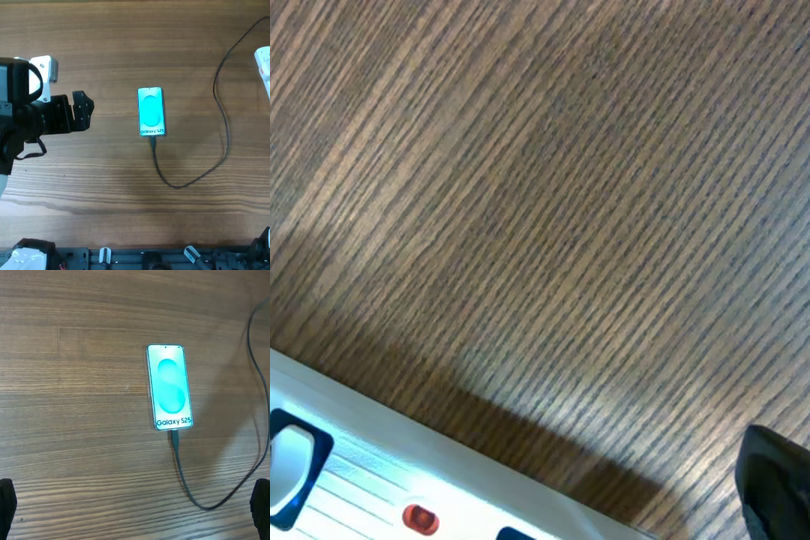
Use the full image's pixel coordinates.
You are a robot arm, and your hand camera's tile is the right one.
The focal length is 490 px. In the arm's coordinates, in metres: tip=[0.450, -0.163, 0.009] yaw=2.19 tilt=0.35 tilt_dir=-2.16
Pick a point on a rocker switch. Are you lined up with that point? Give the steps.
Rocker switch: at (297, 459)
Going straight down, the gripper lands at: (514, 407)
Error right in the picture ≈ -0.043 m
Error up in the picture ≈ -0.005 m
Picture right, in the arm's axes = (cos(yaw), sin(yaw)) = (cos(2.19), sin(2.19)) = (-0.580, 0.814)
Picture up, in the arm's axes = (-sin(yaw), cos(yaw)) = (-0.814, -0.580)
Move = error right · picture right + error up · picture up = -0.043 · (-0.580, 0.814) + (-0.005) · (-0.814, -0.580) = (0.029, -0.032) m
Target = tip + move = (0.450, -0.163) + (0.029, -0.032) = (0.479, -0.195) m
Distance to move = √(0.029² + (-0.032)²) = 0.043 m
Lined up (within 0.02 m)? 0.043 ≥ 0.02, so no
